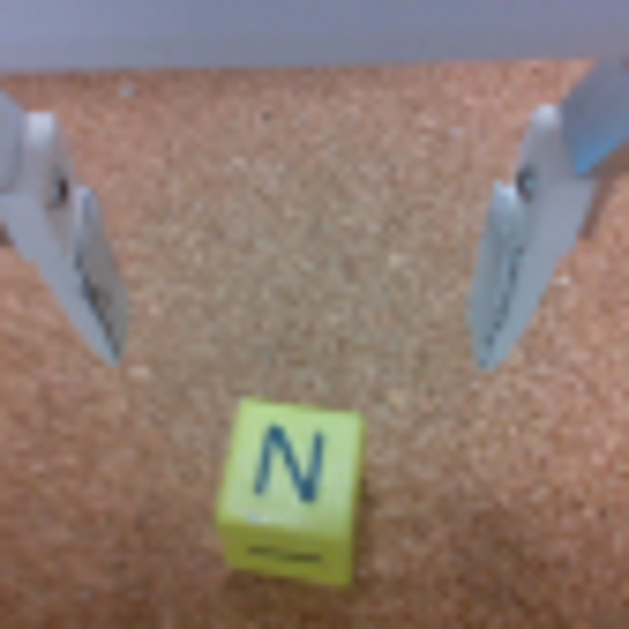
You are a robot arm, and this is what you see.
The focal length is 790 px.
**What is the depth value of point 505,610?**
213 mm

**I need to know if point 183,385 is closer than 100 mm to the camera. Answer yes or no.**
No

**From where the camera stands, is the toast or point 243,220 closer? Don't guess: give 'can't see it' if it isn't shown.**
can't see it

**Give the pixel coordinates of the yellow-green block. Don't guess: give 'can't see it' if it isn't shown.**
288,482

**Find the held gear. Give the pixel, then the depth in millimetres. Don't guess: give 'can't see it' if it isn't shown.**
can't see it

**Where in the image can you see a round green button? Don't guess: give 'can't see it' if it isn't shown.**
can't see it

